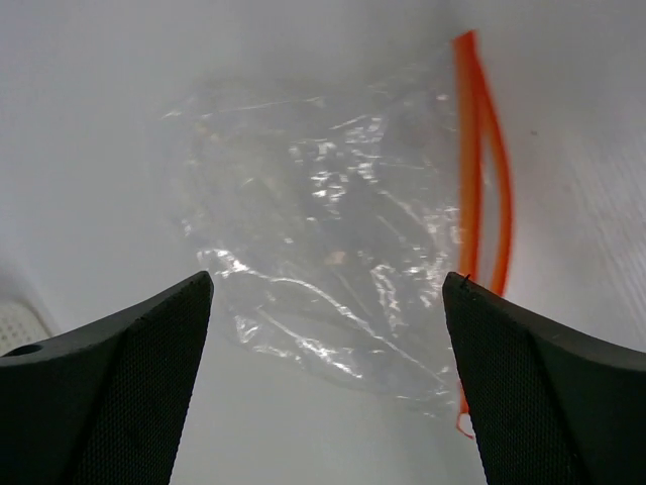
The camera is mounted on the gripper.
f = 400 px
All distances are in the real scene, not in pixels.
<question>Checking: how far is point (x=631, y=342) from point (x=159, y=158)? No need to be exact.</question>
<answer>18 inches.</answer>
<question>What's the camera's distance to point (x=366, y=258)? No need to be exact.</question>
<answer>13 inches.</answer>
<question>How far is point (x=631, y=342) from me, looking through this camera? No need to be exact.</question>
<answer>10 inches.</answer>
